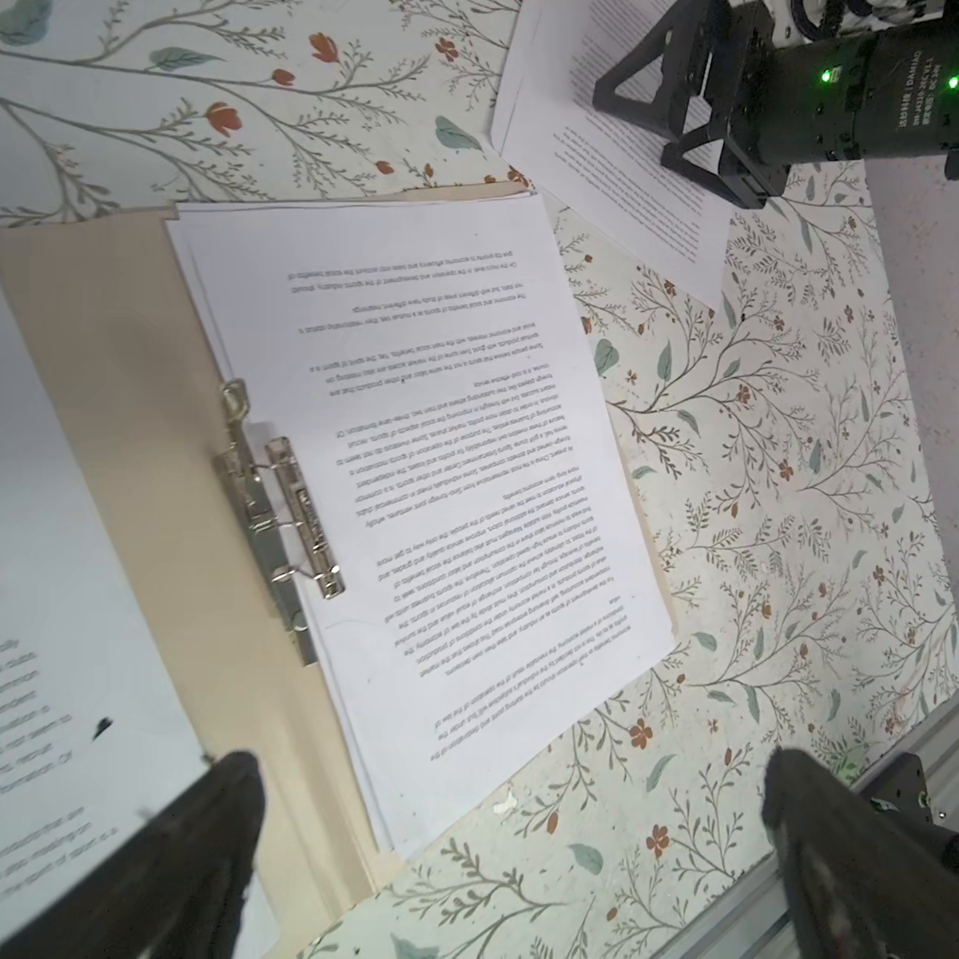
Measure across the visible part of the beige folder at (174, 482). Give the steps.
Real size ≈ 30.7 cm
Opposite edges: (70, 225), (347, 909)
Apparent size = √((347 − 70)² + (909 − 225)²) = 738 px
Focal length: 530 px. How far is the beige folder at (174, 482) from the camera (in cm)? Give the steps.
Distance = focal length × real size / apparent size = 530 × 30.7 / 738 = 22.0 cm
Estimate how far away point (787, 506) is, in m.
0.462
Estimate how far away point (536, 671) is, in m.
0.311
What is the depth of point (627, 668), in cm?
34.5
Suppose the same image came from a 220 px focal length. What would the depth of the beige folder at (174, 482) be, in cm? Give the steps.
Distance = focal length × real size / apparent size = 220 × 30.7 / 738 = 9.2 cm
